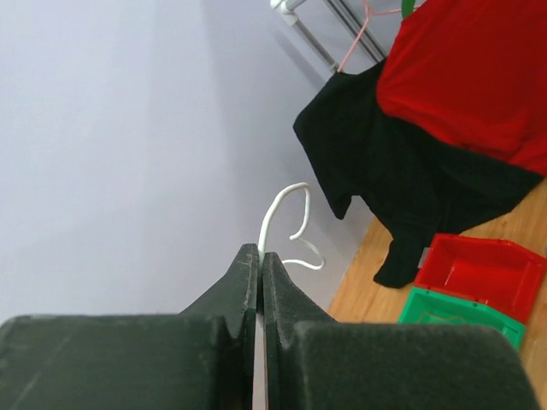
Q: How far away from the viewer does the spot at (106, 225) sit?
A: Estimated at 659 mm.
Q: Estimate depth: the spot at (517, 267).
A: Its depth is about 666 mm.
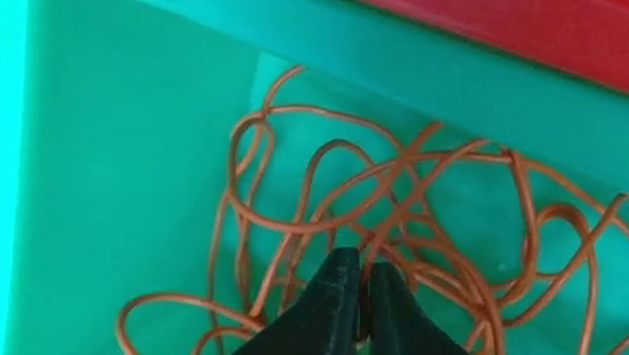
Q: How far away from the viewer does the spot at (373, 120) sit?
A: Estimated at 174 mm.
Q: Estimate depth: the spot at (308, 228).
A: Its depth is about 167 mm.
